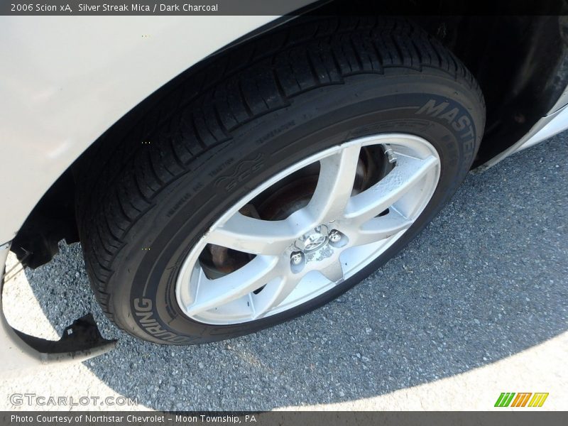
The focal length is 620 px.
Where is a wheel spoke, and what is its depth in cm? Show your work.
Pixel: (389, 187)
Edge pixels: (348, 218), (432, 155)
Apparent size = sqrt((432 - 348)^2 + (218 - 155)^2) = 105 px
Physical size: about 15.1 cm
Depth = focal length * physical size / apparent size = 620 * 15.1 / 105 = 89.2 cm
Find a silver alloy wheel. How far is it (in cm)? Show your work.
Pixel: (312, 233)
Edge pixels: (184, 312), (437, 155)
Apparent size = sqrt((437 - 184)^2 + (312 - 155)^2) = 298 px
Physical size: about 42.9 cm
Depth = focal length * physical size / apparent size = 620 * 42.9 / 298 = 89.3 cm
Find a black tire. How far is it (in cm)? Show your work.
Pixel: (253, 150)
Edge pixels: (85, 258), (443, 47)
Apparent size = sqrt((443 - 85)^2 + (258 - 47)^2) = 416 px
Physical size: about 49.6 cm
Depth = focal length * physical size / apparent size = 620 * 49.6 / 416 = 73.9 cm
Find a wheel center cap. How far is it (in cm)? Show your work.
Pixel: (313, 239)
Edge pixels: (297, 248), (327, 230)
Apparent size = sqrt((327 - 297)^2 + (248 - 230)^2) = 35 px
Physical size: about 5.0 cm
Depth = focal length * physical size / apparent size = 620 * 5.0 / 35 = 88.6 cm
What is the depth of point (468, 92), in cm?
81.8
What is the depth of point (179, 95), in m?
0.738
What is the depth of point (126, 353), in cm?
105.5
